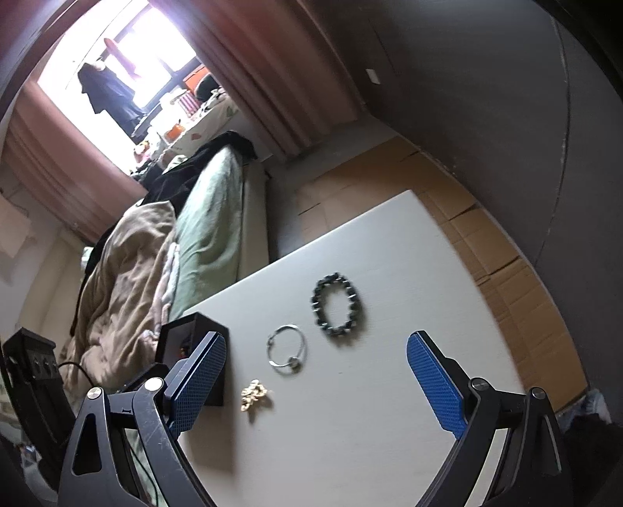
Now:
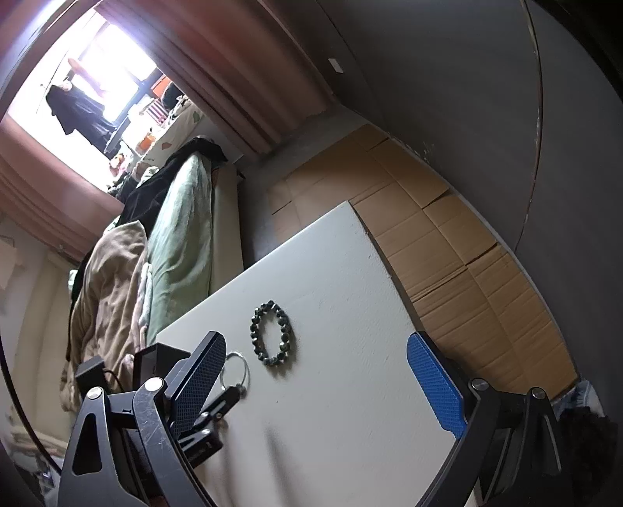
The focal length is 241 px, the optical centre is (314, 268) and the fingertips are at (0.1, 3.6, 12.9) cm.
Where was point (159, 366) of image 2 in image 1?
[195, 336]
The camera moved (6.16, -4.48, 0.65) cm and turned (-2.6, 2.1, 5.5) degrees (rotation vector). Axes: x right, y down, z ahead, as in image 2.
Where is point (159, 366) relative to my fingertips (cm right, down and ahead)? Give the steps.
Match in image 1: (195, 336)
Lens distortion: too large to triangulate
Depth by eye ~ 25.5 cm
Right of the camera ~ -20.9 cm
Down from the camera ~ 13.2 cm
From the fingertips = (right, down, depth) - fingertips = (-20.9, 13.2, 25.5) - (0.1, 3.6, 12.9) = (-21.0, 9.6, 12.6) cm
If I closed now, would that point be between the fingertips? no
